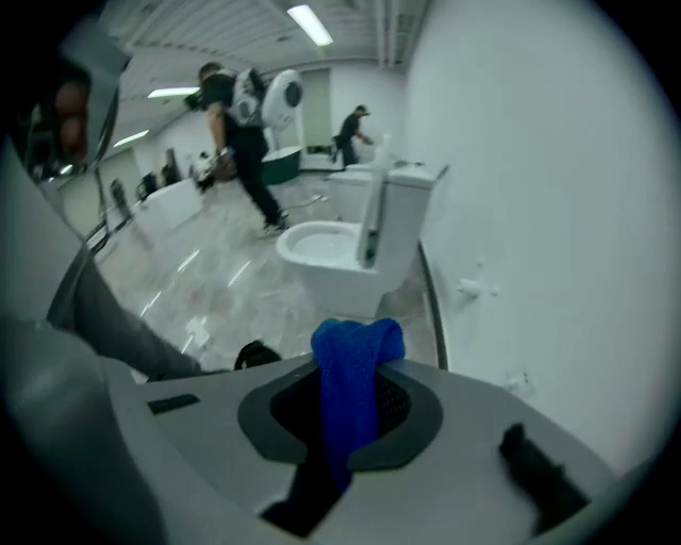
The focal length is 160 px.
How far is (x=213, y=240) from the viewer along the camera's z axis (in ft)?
4.593

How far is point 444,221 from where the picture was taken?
86.2cm

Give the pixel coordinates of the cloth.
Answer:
(353, 373)

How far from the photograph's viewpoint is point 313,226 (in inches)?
33.83

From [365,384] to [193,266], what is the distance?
5.658 feet

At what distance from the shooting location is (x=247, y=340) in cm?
76.0

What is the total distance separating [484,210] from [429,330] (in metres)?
0.681

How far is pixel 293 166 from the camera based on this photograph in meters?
2.822

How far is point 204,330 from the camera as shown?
760 millimetres

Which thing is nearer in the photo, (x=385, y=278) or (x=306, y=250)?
(x=385, y=278)

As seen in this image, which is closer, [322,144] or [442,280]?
[442,280]

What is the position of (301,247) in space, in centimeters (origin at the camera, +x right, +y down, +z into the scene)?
(-20.9, -12.2, 79.1)

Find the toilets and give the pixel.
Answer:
[345, 240]

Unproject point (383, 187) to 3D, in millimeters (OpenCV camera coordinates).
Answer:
(106, -220, 387)

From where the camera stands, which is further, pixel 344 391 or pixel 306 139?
pixel 306 139

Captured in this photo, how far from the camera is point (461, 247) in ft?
2.151

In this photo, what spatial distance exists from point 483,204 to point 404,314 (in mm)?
698

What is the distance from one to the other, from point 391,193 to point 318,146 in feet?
12.141

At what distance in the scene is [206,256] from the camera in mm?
1227
